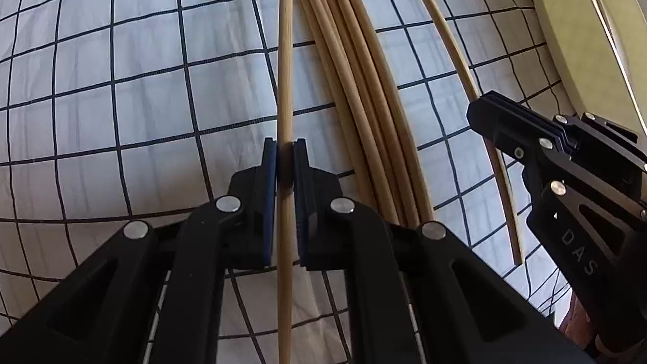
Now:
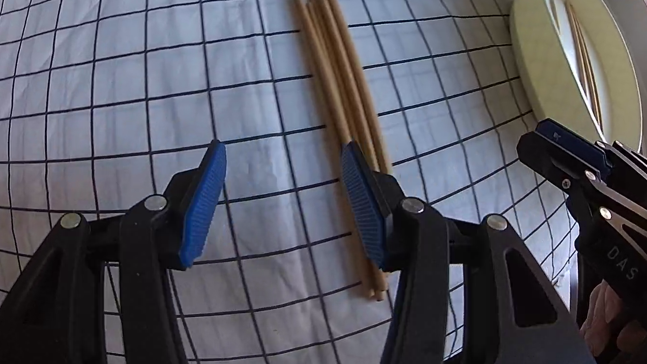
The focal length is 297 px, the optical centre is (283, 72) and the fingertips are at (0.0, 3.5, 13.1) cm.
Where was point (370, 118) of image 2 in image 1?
[388, 92]
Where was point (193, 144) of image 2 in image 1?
[169, 134]
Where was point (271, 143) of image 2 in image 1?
[264, 128]
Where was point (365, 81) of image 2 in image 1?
[380, 47]
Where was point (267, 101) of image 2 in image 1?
[258, 76]
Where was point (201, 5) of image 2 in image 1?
out of view
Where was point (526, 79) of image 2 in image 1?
[553, 45]
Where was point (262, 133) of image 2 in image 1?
[254, 117]
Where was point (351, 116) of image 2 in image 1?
[366, 90]
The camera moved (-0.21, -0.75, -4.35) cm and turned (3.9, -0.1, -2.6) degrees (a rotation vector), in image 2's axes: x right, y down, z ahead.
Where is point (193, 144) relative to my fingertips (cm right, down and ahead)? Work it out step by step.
Same point in image 1: (169, 134)
Lens distortion: too large to triangulate
Depth by eye ≈ 18.9 cm
Right of the camera ≈ -6.1 cm
Down from the camera ≈ 4.8 cm
From the fingertips = (right, down, depth) - fingertips = (-6.1, 4.8, 18.9) - (0.0, 3.5, 13.1) = (-6.1, 1.3, 5.8) cm
Between the fingers? no
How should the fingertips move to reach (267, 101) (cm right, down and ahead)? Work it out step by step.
Same point in image 1: (258, 76)
Lens distortion: small
With the camera's turn undone = (258, 76) rotated by (-3.9, 0.1, 2.6) degrees = (258, 95)
Disparity in x = 258 - 267 = -9 px, too small to triangulate
Depth by eye ≈ 20.7 cm
Right of the camera = (x - centre x) × depth / focal length = (267 - 283) × 20.7 / 297 = -1.1 cm
Down from the camera = (y - centre y) × depth / focal length = (101 - 72) × 20.7 / 297 = 2.0 cm
From the fingertips = (right, down, depth) - fingertips = (-1.1, 2.0, 20.7) - (0.0, 3.5, 13.1) = (-1.1, -1.5, 7.6) cm
Between the fingers? no
